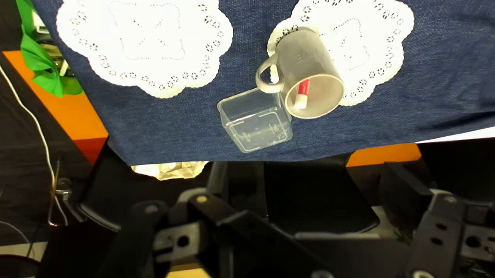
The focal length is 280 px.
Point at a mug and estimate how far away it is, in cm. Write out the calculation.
Pixel: (301, 60)
Opposite edges: (275, 50), (338, 102)
Size in the image = √((338 − 275)² + (102 − 50)²) = 82 px
Actual size ≈ 13.0 cm
Distance from the camera = focal length × actual size / size in the image = 280 × 13.0 / 82 = 44.4 cm
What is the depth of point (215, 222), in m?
0.096
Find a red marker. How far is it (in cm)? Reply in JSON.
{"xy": [301, 97], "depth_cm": 43.0}
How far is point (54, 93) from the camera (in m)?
1.033
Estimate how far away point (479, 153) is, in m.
0.865
